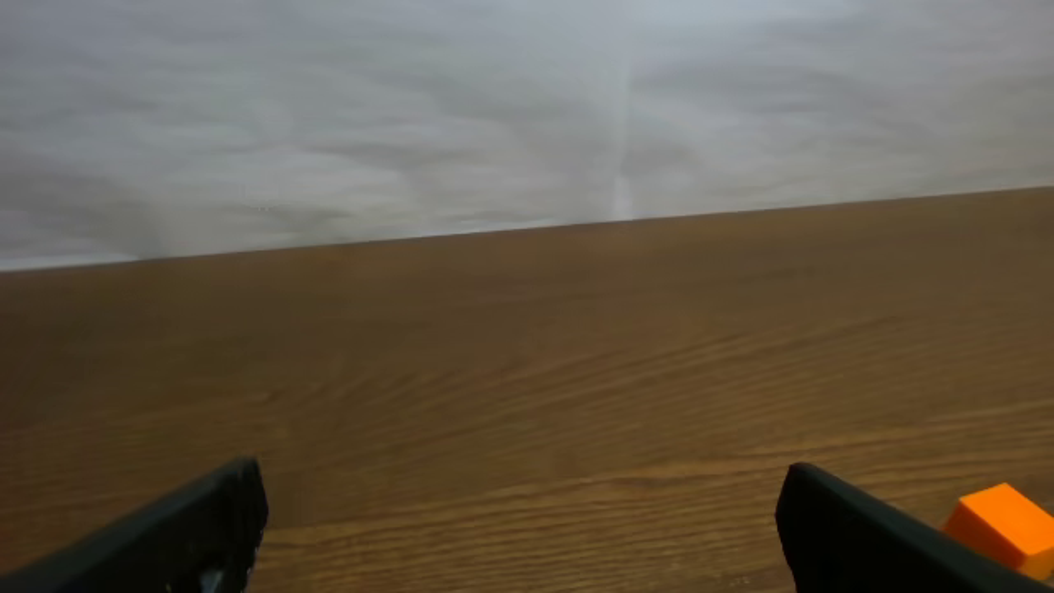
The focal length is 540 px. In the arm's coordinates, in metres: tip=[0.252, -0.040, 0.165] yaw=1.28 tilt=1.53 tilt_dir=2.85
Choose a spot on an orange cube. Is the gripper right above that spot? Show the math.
Orange cube: at (1005, 526)
Spot straight below the gripper: below the image
Gap right in the image ≈ 0.195 m
Gap up in the image ≈ 0.080 m
Image right, in the arm's axes = (cos(yaw), sin(yaw)) = (cos(1.28), sin(1.28)) = (0.287, 0.958)
Image up, in the arm's axes = (-sin(yaw), cos(yaw)) = (-0.958, 0.287)
Move = gap right · image right + gap up · image up = 0.195 · (0.287, 0.958) + 0.080 · (-0.958, 0.287) = (-0.021, 0.210) m
New position = tip + move = (0.252, -0.040) + (-0.021, 0.210) = (0.231, 0.170) m
Length of the move = √((-0.021)² + 0.210²) = 0.211 m
Lined up (within 0.02 m)? 0.211 ≥ 0.02, so no
